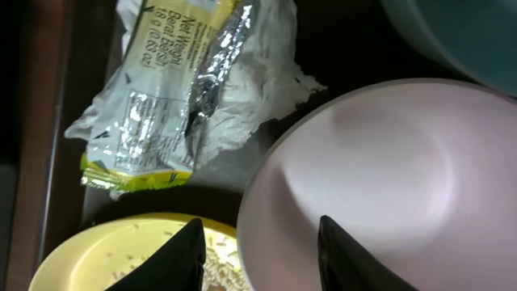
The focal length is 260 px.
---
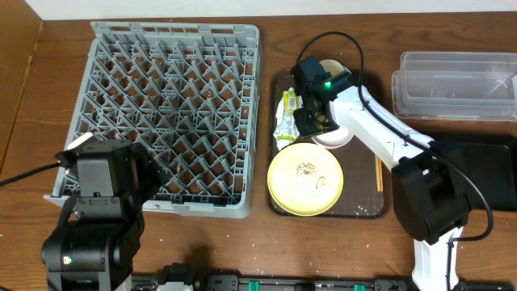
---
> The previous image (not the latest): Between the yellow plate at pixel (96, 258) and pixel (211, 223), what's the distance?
About 84 mm
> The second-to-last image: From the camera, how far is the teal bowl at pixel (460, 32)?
About 118 mm
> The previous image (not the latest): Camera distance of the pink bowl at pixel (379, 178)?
About 140 mm
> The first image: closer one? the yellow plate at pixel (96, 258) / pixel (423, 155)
Pixel (423, 155)
